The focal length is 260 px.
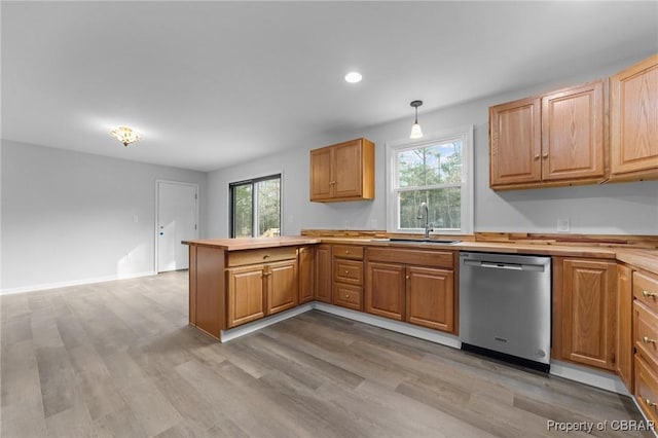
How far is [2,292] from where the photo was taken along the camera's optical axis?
400cm

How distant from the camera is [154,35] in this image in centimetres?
184

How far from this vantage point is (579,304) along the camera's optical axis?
181 cm

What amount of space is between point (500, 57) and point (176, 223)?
635 cm

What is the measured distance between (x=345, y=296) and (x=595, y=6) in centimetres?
297

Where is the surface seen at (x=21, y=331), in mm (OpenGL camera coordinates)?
(-3105, -1135, -2654)

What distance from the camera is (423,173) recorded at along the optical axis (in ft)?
10.5

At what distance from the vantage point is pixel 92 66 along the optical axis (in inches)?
85.8

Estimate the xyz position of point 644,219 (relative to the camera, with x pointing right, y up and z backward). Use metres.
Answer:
(2.42, 0.00, -2.02)

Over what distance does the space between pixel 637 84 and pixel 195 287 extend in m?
3.99

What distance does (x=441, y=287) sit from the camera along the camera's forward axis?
2381 mm

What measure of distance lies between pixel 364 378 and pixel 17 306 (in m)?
4.57

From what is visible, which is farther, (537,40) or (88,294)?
(88,294)

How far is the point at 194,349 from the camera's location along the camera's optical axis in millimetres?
2309

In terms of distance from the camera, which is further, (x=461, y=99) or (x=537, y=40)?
(x=461, y=99)

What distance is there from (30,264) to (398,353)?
5.72m

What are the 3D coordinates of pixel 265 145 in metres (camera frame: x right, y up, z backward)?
(-1.07, 1.25, -4.47)

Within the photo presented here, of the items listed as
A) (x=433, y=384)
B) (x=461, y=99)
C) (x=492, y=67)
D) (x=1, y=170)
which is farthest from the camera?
(x=1, y=170)

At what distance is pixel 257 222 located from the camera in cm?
546

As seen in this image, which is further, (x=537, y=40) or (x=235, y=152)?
(x=235, y=152)

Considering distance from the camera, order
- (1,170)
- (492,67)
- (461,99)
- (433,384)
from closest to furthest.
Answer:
(433,384) → (492,67) → (461,99) → (1,170)

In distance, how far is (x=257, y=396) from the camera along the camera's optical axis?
1.68m

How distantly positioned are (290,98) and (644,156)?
2821 millimetres
